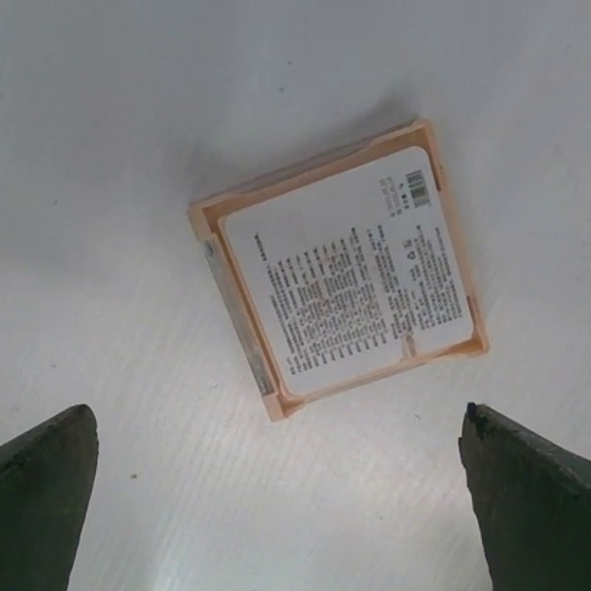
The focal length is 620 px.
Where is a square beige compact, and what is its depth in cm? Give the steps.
Pixel: (333, 237)
Edges: (233, 316), (461, 233)
Span in pixels = √((461 - 233)² + (316 - 233)²) = 243 px
Real span ≈ 7.3 cm
Distance = focal length · real span / span in pixels = 620 · 7.3 / 243 = 18.6 cm
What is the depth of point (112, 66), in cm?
16.6
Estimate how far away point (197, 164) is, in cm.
17.5
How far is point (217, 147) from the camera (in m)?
0.173
